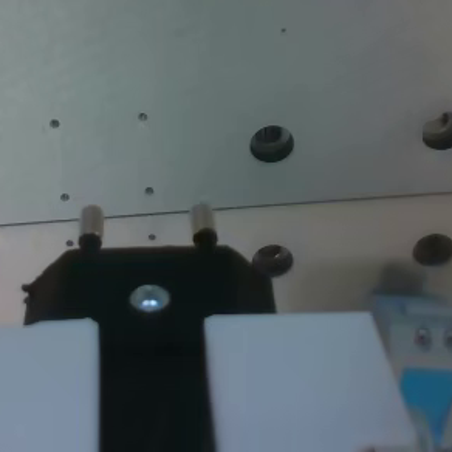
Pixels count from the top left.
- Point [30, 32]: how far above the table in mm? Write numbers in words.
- Zero millimetres.
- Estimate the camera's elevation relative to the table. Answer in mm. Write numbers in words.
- Three hundred thirty-five millimetres.
